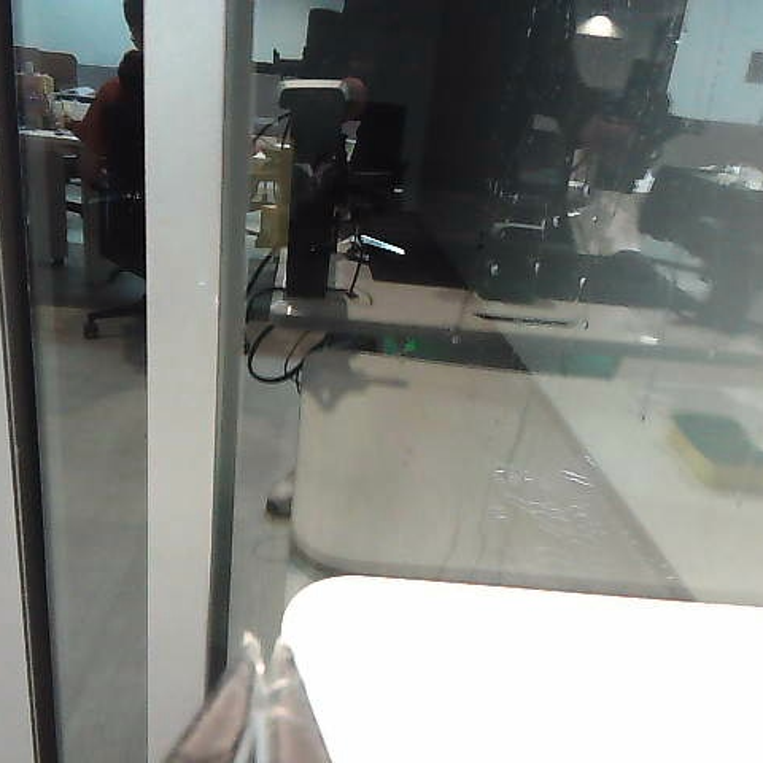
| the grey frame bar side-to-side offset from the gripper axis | left 6.9 centimetres |
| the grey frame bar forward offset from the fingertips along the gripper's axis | 26.3 centimetres |
